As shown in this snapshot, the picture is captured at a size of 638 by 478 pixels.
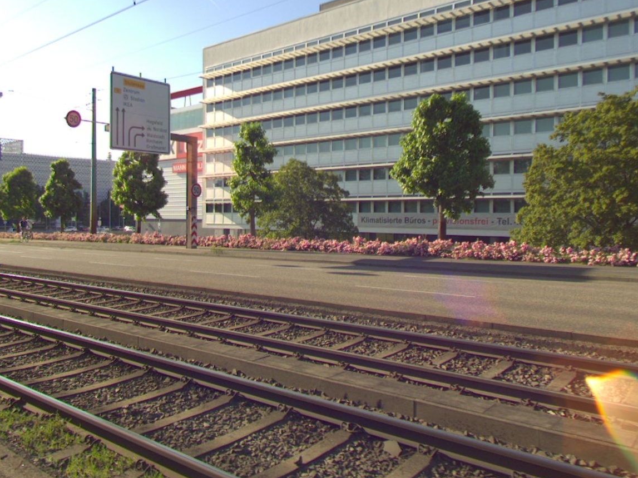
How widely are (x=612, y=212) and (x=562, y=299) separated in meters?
20.7

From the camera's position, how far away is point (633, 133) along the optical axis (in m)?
31.0

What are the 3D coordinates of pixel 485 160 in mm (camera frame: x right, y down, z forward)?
(6845, -3191, 23677)

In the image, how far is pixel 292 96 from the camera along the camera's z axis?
65.6 meters

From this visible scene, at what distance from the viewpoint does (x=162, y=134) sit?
87.6ft

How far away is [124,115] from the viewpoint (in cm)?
2486

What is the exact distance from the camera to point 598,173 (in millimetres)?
30129

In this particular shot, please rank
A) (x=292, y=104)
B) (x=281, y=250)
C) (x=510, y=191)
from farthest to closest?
(x=292, y=104), (x=510, y=191), (x=281, y=250)

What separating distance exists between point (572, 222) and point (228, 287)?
24233 mm

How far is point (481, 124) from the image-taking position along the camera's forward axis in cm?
2355

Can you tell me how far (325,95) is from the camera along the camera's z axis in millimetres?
62691

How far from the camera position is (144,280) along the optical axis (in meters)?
14.3

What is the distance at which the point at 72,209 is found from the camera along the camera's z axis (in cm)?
4500

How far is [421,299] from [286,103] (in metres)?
58.1

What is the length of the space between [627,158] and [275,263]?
67.0 feet

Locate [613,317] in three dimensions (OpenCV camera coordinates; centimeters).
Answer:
(460, 118, 935)

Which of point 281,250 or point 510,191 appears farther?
point 510,191

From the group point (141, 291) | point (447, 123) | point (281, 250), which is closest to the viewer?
point (141, 291)

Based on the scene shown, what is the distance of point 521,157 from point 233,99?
37.8 metres

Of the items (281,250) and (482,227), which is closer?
(281,250)

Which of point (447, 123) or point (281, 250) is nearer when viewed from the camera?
point (447, 123)

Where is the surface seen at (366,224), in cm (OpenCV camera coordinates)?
(497, -153, 6003)

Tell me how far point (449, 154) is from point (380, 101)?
36607 mm
